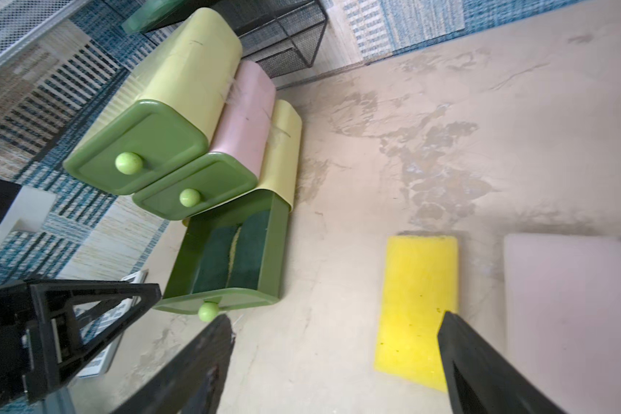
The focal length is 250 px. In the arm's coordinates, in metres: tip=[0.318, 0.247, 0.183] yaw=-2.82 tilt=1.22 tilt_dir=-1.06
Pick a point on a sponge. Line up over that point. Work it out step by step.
Sponge: pixel (419, 294)
Going straight down, the gripper lands at: (424, 379)
Gap right in the picture ~ 0.009 m, ignoring height (the point only appears left of the landing spot because of the viewpoint)
Gap up in the picture ~ 0.059 m
Picture right, in the arm's axes = (cos(yaw), sin(yaw)) = (cos(-2.82), sin(-2.82)) = (-0.949, -0.316)
Picture up, in the arm's axes = (-sin(yaw), cos(yaw)) = (0.316, -0.949)
Move = gap right * picture right + gap up * picture up = 0.009 * (-0.949, -0.316) + 0.059 * (0.316, -0.949) = (0.010, -0.059) m
Target = tip + move = (0.318, 0.247) + (0.010, -0.059) = (0.328, 0.188) m
Length of the move = sqrt(0.010**2 + (-0.059)**2) = 0.060 m
Lined up before moving (within 0.02 m)? 0.060 >= 0.02, so no
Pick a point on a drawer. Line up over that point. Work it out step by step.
Drawer: pixel (213, 179)
Going straight down, the gripper lands at: (424, 379)
Gap right in the picture ~ -0.201 m
Gap up in the picture ~ 0.197 m
Picture right, in the arm's axes = (cos(yaw), sin(yaw)) = (cos(-2.82), sin(-2.82)) = (-0.949, -0.316)
Picture up, in the arm's axes = (-sin(yaw), cos(yaw)) = (0.316, -0.949)
Move = gap right * picture right + gap up * picture up = -0.201 * (-0.949, -0.316) + 0.197 * (0.316, -0.949) = (0.253, -0.123) m
Target = tip + move = (0.318, 0.247) + (0.253, -0.123) = (0.571, 0.124) m
Length of the move = sqrt(0.253**2 + (-0.123)**2) = 0.281 m
Lined up before moving (within 0.02 m)? 0.281 >= 0.02, so no
